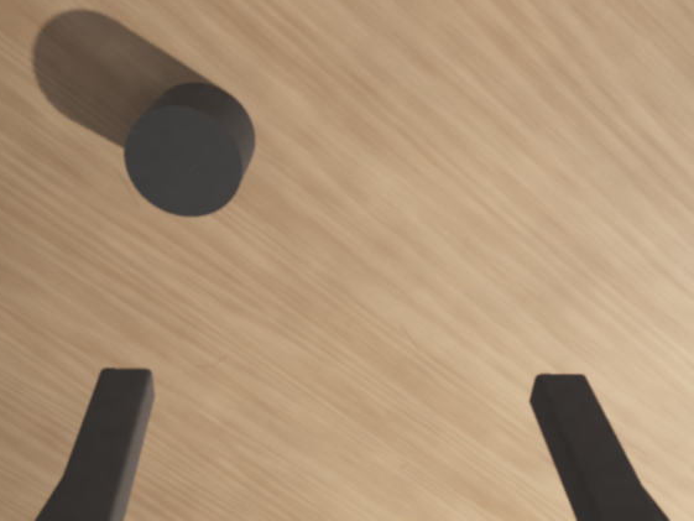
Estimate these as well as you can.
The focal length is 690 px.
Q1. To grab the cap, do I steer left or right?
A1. To center on the cap, the arm must translate left.

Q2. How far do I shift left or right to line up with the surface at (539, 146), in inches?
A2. The arm's lateral step to align the jaws with the surface at (539, 146) is 2.7in to the right.

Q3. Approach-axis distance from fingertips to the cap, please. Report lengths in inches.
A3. Only counting the approach direction, the cap is forward of the fingertip plane by 3.9in.

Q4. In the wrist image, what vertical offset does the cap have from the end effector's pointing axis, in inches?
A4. In the tool frame, the up-or-down offset from the tool line to the cap is 0.2in up.

